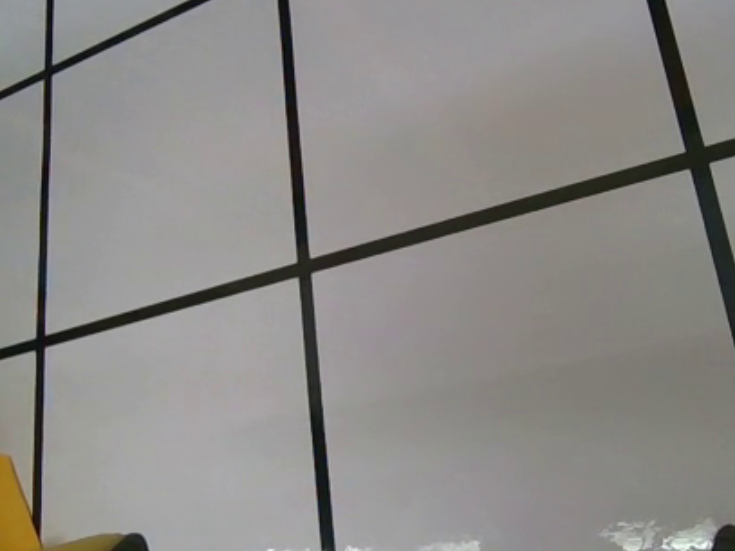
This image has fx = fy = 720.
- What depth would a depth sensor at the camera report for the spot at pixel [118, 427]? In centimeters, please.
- roughly 20.9 centimetres
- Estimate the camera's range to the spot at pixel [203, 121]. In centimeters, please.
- roughly 22.3 centimetres
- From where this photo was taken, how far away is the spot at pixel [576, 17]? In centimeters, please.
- roughly 17.2 centimetres
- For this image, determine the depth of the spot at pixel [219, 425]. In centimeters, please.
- roughly 19.2 centimetres
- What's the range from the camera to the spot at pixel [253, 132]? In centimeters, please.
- roughly 21.2 centimetres
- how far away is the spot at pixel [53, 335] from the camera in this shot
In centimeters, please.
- roughly 23.1 centimetres
